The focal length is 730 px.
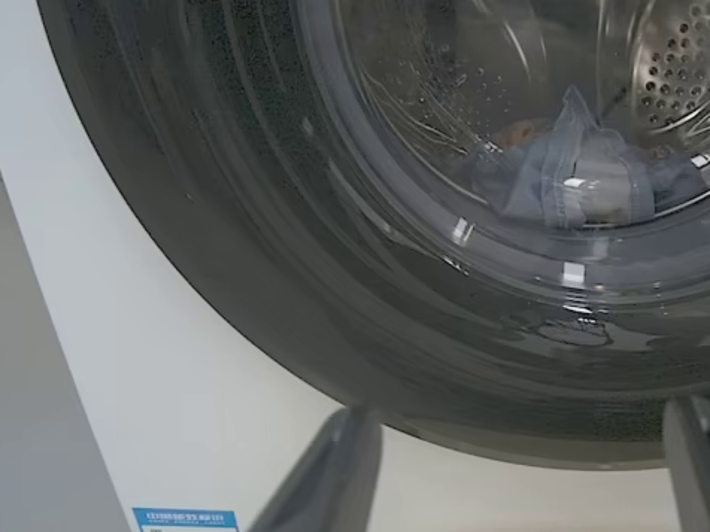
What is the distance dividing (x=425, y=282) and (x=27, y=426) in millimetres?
510

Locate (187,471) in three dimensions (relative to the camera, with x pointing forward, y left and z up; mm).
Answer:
(487, 101, -129)

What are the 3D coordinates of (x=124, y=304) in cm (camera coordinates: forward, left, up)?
(41.9, 11.6, -2.1)

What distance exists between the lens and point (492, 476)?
1.502 ft

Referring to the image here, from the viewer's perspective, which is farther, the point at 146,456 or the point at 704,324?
the point at 146,456

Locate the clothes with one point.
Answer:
(577,178)

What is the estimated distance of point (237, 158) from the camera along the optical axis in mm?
340

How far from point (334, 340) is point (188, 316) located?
0.287ft

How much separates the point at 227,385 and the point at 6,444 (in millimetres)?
382

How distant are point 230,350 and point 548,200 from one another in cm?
19.2

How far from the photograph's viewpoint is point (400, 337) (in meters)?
0.37

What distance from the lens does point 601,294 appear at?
37.5 cm

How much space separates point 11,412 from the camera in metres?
0.75

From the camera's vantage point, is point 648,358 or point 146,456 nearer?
point 648,358

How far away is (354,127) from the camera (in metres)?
0.36

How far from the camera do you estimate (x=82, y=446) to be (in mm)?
708

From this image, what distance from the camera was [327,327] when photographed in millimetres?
368
